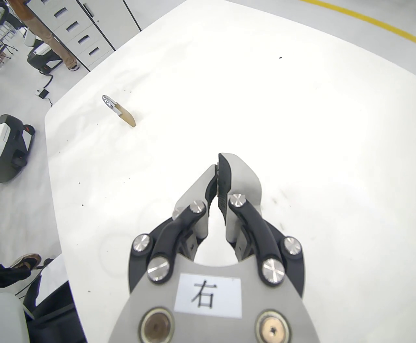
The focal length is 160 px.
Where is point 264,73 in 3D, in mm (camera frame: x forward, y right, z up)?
(247, 89, 147)

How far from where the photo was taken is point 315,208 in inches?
6.36

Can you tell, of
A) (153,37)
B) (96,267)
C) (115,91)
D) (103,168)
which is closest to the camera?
(96,267)

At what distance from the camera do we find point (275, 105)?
220 mm

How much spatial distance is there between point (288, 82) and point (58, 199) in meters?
0.483

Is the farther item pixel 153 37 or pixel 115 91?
pixel 153 37

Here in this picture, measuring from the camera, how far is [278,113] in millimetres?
214

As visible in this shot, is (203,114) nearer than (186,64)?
Yes

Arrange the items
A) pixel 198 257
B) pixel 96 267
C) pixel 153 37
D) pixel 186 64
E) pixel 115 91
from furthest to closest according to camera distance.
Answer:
pixel 153 37 → pixel 115 91 → pixel 186 64 → pixel 96 267 → pixel 198 257

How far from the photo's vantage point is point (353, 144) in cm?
17.3

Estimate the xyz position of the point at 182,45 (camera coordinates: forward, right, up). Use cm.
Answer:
(34.5, -6.3, 27.6)

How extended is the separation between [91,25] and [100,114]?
5.428 ft

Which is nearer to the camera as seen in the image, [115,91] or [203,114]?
[203,114]

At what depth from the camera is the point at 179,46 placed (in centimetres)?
34.7

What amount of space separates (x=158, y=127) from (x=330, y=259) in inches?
11.63

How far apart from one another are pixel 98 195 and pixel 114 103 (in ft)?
0.546

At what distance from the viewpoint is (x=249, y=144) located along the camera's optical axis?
8.26 inches

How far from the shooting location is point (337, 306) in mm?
127

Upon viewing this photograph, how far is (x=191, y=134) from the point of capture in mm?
245

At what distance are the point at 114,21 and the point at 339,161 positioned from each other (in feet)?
7.036

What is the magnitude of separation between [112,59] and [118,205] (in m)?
0.448

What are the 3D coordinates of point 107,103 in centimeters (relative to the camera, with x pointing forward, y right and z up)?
(25.0, -17.4, 10.2)

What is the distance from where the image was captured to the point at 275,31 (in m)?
0.277
